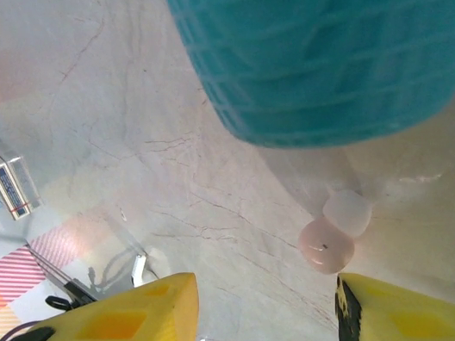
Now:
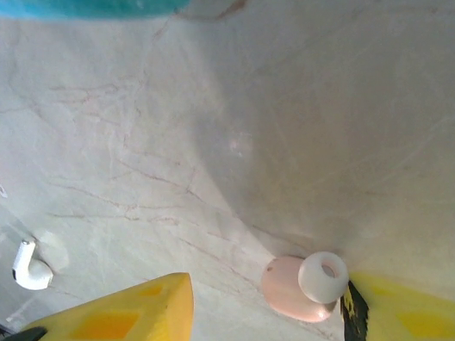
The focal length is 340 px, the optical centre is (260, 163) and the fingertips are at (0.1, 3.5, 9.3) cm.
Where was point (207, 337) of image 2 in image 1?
out of view
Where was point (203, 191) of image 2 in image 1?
[249, 215]
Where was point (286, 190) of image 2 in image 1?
[306, 214]
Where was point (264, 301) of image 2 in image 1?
[309, 311]
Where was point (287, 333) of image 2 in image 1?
out of view
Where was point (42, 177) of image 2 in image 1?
[146, 206]
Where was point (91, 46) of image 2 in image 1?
[167, 112]
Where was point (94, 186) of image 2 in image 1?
[179, 212]
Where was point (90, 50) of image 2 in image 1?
[167, 115]
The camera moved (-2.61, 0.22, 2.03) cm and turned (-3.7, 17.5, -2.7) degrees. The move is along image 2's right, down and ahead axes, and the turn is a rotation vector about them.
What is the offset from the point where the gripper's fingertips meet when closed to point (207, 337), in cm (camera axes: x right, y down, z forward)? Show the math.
Same point in image 1: out of view, so can't triangulate
Depth by eye ≈ 14.6 cm
Right of the camera = (x - centre x) * depth / focal length = (207 - 260) * 14.6 / 340 = -2.3 cm
Down from the camera = (y - centre y) * depth / focal length = (337 - 163) * 14.6 / 340 = 7.5 cm
Offset = (right, down, depth) - fingertips = (-2.3, 7.5, 14.6) - (0.1, 3.5, 9.3) = (-2.4, 4.0, 5.3) cm
Between the fingers? no
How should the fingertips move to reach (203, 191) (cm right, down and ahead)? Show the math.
Same point in image 1: (249, 215)
Lens distortion: small
With the camera's turn undone = (249, 215) rotated by (3.7, -17.5, 2.7) degrees = (139, 192)
Disparity in x = 139 - 203 = -64 px
Pixels from centre = 139 - 260 = -121 px
Depth = (focal length * move right - pixels from centre * move ahead) / disparity = (340 * (-2.61) - (-121) * 2.03) / (-64) = (-887.4 - (-245.63)) / (-64) = -641.77 / (-64) = 10.0 cm
Right of the camera = (x - centre x) * depth / focal length = (203 - 260) * 10.0 / 340 = -1.7 cm
Down from the camera = (y - centre y) * depth / focal length = (191 - 163) * 10.0 / 340 = 0.8 cm
Offset = (right, down, depth) - fingertips = (-1.7, 0.8, 10.0) - (0.1, 3.5, 9.3) = (-1.8, -2.7, 0.7) cm
Between the fingers? no
